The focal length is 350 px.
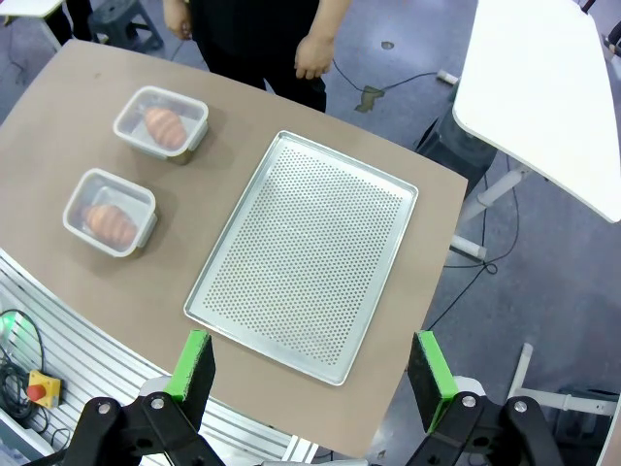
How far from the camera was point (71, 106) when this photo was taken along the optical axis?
697 mm

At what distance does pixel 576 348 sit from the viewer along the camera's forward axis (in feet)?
4.911

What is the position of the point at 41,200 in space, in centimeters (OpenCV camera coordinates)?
(-61.6, -9.0, 63.1)

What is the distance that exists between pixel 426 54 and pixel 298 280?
1.971 meters

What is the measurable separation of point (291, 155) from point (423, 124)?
1.368m

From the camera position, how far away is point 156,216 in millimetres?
620

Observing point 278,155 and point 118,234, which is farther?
point 278,155

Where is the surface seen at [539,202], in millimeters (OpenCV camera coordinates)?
(1304, -214, 1702)

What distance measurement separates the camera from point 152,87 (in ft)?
2.130

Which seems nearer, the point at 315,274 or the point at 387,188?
the point at 315,274

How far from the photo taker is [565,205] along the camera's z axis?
1.710 meters

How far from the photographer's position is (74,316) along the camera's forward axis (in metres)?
0.701

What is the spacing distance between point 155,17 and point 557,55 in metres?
2.365

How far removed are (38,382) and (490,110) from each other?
4.190 feet

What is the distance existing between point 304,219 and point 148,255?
0.303 meters

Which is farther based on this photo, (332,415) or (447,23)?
(447,23)

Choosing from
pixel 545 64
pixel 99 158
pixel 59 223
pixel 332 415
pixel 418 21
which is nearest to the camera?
pixel 332 415

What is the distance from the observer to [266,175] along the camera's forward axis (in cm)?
67.0

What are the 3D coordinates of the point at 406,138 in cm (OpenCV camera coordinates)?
(50.1, -53.7, 176.0)

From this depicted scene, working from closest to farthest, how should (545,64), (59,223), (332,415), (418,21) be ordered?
1. (332,415)
2. (59,223)
3. (545,64)
4. (418,21)

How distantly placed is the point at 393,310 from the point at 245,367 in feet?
0.922

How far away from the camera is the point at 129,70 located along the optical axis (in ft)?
2.397

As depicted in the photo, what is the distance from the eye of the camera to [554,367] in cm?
146.6
